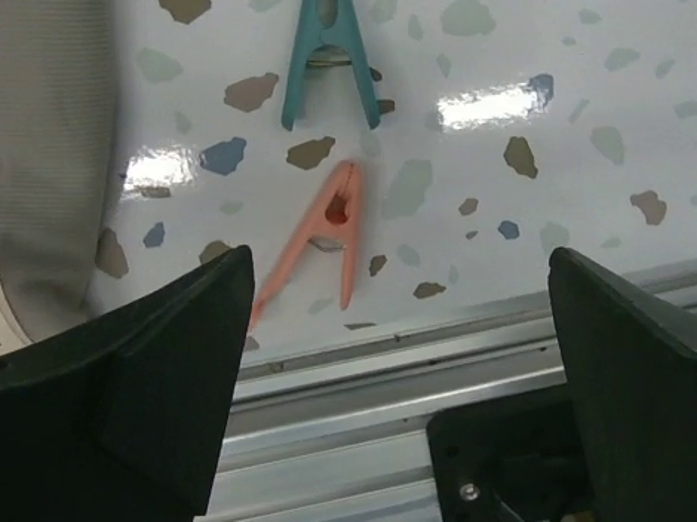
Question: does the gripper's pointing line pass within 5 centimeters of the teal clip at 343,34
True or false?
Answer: true

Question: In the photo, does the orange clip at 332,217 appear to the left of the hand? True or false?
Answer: true

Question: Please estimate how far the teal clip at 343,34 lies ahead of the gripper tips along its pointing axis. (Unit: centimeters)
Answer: ~8.3 centimeters

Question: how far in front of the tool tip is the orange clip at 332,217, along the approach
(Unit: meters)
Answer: ~0.051 meters

